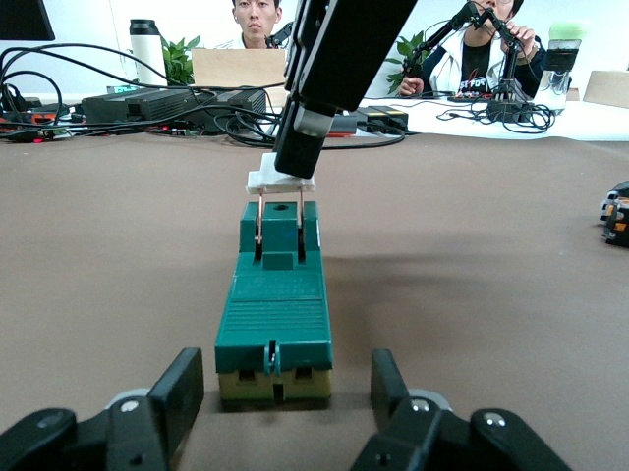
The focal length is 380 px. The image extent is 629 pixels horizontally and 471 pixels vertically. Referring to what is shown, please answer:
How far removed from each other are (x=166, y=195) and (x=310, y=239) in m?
0.226

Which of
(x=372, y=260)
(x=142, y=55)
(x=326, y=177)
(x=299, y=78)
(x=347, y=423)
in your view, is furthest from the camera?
(x=142, y=55)

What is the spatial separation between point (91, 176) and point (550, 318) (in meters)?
0.457

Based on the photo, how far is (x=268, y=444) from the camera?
134 mm

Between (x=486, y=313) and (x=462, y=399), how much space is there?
65 millimetres

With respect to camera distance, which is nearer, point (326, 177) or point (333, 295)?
point (333, 295)

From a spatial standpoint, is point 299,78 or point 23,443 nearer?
point 23,443

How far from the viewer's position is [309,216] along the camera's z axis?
0.658 feet

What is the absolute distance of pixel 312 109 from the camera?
18.3 cm

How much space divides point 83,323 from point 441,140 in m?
0.563

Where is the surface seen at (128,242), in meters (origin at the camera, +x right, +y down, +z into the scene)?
(-0.138, 0.002, 0.277)

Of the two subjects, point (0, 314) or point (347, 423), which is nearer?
point (347, 423)

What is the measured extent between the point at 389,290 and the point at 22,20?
0.831 metres

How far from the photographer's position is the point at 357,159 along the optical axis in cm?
49.9

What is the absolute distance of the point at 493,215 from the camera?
328 millimetres

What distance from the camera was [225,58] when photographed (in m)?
1.011

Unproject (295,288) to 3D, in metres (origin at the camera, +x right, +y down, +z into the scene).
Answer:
(-0.010, 0.022, 0.169)

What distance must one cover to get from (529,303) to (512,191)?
21.1 cm

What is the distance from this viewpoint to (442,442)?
103 mm

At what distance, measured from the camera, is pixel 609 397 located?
152 millimetres

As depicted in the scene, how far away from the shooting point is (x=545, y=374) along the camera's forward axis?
163mm

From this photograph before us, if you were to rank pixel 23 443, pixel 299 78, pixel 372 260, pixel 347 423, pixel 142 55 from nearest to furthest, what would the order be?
pixel 23 443 → pixel 347 423 → pixel 299 78 → pixel 372 260 → pixel 142 55

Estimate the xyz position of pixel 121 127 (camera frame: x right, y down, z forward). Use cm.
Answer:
(-32.3, -18.6, 62.4)
